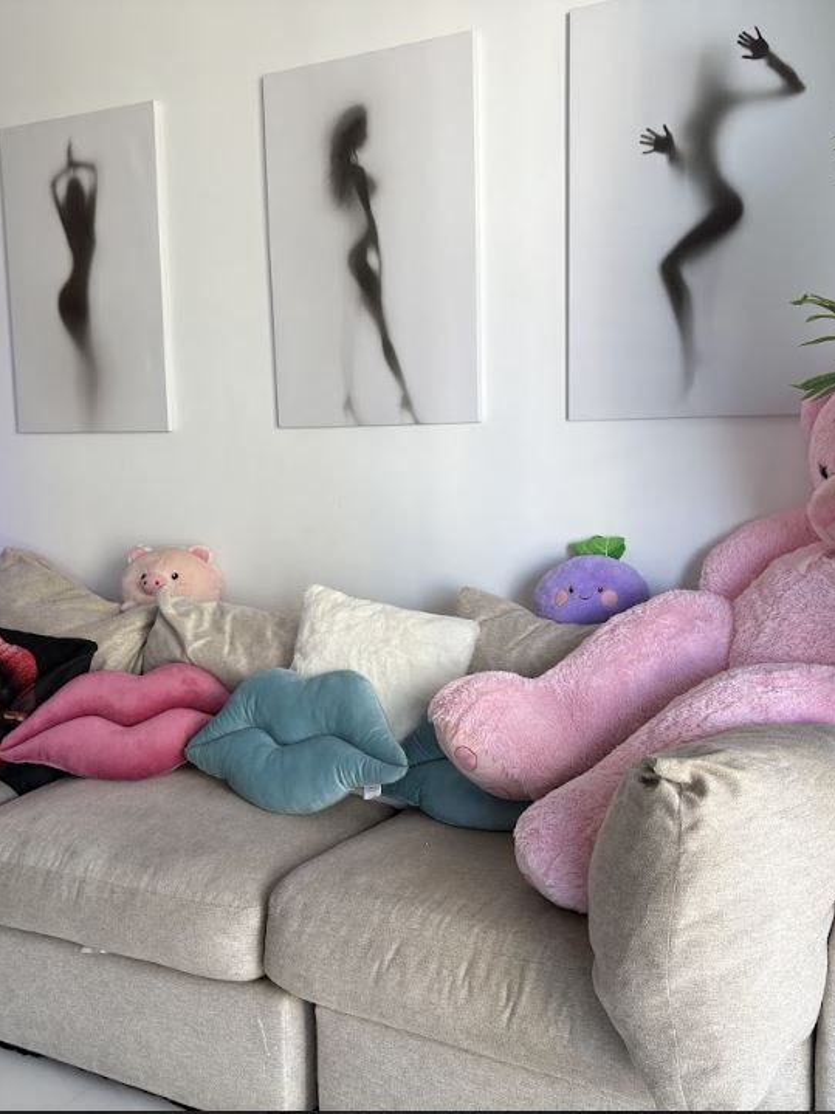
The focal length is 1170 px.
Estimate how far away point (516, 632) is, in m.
2.434
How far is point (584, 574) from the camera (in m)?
2.493
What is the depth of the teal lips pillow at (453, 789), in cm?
222.5
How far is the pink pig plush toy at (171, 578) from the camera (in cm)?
308.6
